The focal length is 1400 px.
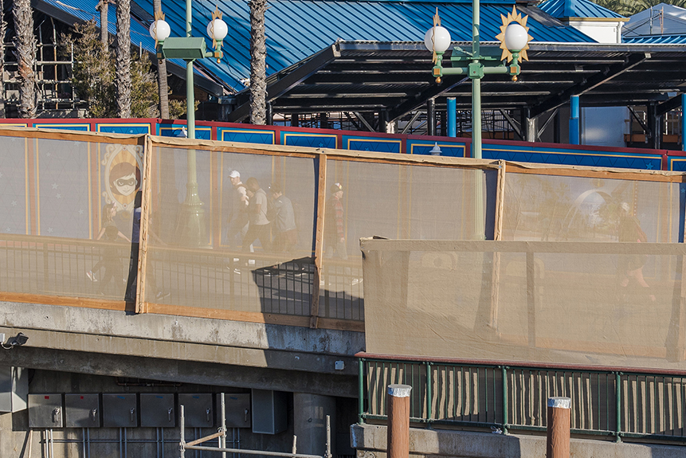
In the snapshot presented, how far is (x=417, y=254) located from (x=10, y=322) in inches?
224

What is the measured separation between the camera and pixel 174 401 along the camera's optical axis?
1858 cm

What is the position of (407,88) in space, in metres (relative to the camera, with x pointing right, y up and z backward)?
(1.68, 3.66, -36.51)

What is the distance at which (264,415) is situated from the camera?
17.5 meters

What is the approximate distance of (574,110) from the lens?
37941 mm

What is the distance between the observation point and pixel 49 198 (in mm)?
17285

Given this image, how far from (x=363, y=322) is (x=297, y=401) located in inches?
70.9

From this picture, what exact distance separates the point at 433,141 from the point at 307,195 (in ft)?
30.2

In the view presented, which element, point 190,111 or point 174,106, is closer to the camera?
point 190,111

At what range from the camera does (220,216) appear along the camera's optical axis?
55.0 feet

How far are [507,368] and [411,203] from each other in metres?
2.62

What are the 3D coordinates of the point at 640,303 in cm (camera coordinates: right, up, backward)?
(298, -74, -1400)

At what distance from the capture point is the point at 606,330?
1413 cm

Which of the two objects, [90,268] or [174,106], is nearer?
[90,268]

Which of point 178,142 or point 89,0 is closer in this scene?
point 178,142

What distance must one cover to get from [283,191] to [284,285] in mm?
1109

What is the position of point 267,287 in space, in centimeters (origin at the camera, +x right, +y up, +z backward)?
(-90, -69, -1661)

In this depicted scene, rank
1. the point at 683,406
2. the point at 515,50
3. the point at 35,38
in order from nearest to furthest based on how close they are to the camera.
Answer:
1. the point at 683,406
2. the point at 515,50
3. the point at 35,38

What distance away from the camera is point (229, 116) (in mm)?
39231

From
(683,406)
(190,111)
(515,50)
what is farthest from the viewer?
(190,111)

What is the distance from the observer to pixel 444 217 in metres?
16.0

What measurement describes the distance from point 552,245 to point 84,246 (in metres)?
6.09

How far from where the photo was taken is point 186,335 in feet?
55.6
